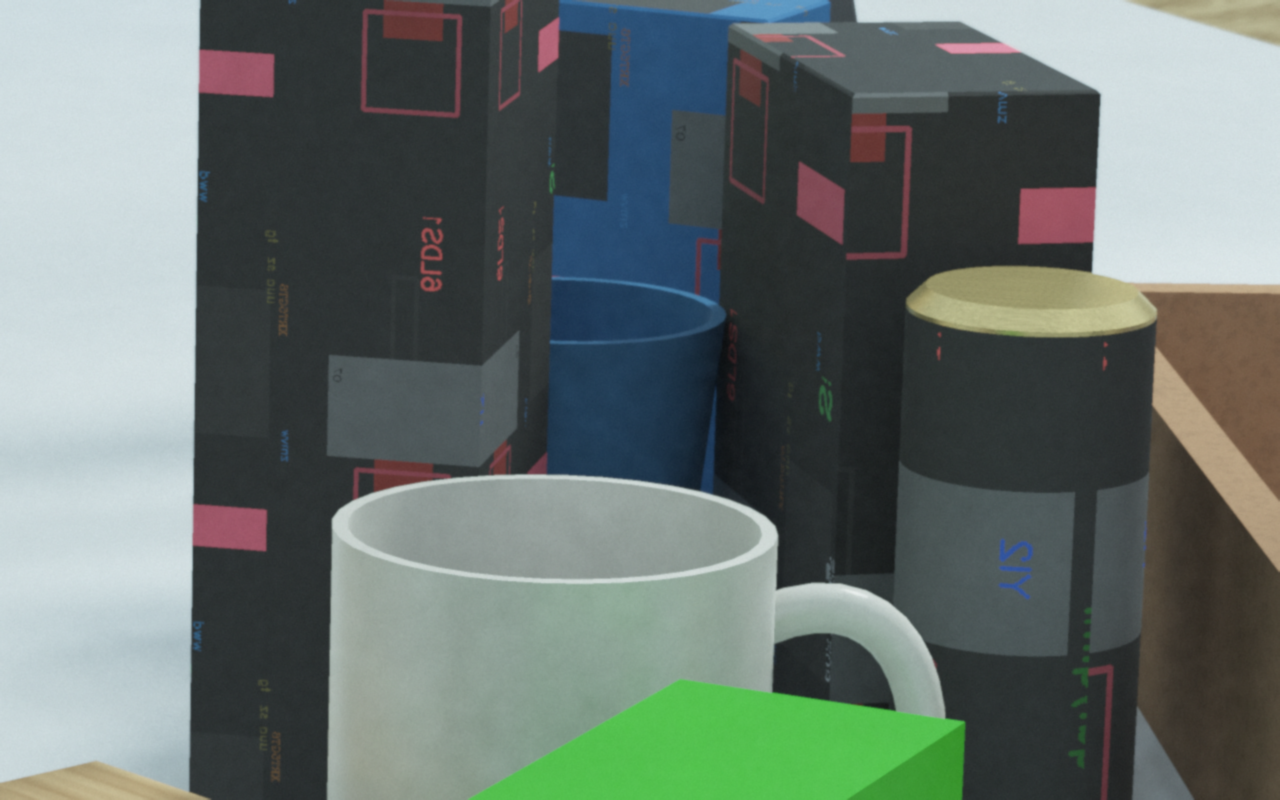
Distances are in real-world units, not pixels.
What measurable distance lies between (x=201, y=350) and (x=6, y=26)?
1144 mm

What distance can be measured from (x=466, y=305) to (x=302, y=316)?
0.118ft

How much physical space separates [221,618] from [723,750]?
0.221 metres

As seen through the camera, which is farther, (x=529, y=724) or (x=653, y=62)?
(x=653, y=62)

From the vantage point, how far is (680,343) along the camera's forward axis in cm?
130.4

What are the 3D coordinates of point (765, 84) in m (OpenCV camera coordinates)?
(0.028, -0.071, 1.298)

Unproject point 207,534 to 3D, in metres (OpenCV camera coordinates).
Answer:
(-0.093, 0.029, 1.232)

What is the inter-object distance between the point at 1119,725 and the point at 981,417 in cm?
7.6

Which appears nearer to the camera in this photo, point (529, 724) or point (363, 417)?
point (529, 724)

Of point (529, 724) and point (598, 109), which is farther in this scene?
point (598, 109)

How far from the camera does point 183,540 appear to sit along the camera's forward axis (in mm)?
1522

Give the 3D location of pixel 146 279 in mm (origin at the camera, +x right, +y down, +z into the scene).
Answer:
(-160, -39, 1855)

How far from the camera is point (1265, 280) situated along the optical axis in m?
1.909

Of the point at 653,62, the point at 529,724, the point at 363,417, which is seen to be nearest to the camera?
the point at 529,724

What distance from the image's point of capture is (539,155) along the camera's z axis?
1.257 metres

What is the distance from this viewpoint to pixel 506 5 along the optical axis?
121.1cm

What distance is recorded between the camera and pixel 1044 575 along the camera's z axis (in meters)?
1.198

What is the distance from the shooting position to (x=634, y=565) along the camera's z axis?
1180mm

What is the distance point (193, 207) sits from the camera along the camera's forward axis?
1.977m

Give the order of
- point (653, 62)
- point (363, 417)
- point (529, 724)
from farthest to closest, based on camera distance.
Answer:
point (653, 62)
point (363, 417)
point (529, 724)

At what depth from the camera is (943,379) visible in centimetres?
119.6

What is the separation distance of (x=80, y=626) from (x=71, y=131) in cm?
70.2

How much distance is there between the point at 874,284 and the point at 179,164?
33.08 inches
